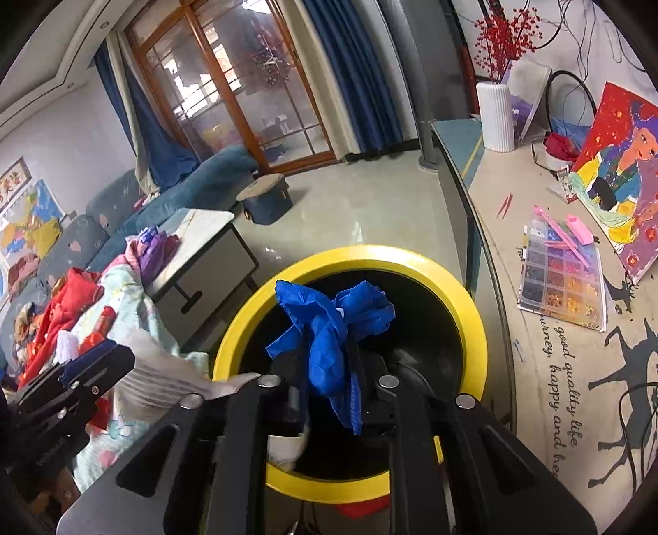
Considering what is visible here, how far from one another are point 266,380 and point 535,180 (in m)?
0.626

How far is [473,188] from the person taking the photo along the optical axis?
1.464 feet

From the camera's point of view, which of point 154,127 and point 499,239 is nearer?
point 499,239

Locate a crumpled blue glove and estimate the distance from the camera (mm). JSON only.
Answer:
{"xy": [329, 325], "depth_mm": 105}

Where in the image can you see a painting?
(621, 165)

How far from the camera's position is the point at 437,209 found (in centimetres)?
114.9

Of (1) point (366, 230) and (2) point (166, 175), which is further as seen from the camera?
(2) point (166, 175)

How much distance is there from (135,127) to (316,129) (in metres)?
1.864

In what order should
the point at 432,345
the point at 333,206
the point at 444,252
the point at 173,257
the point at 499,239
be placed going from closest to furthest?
the point at 432,345
the point at 499,239
the point at 173,257
the point at 444,252
the point at 333,206

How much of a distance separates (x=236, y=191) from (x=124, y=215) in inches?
61.47

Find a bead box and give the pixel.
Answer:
(564, 276)

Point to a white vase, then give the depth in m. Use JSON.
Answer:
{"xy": [496, 117], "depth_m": 0.462}

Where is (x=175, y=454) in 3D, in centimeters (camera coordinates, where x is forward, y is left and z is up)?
(4.1, 3.8, -4.5)

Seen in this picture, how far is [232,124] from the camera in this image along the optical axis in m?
2.057

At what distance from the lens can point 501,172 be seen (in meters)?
0.454

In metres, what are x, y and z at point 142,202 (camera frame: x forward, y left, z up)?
(2.118, 1.989, 0.730)

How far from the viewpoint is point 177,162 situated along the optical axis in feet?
6.811

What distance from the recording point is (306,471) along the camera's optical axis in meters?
0.165

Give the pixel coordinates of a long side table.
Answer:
[555,371]

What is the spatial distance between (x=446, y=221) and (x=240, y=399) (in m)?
1.185

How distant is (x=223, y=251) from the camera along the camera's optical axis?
0.863 meters

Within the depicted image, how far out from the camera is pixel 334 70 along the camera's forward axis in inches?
50.45
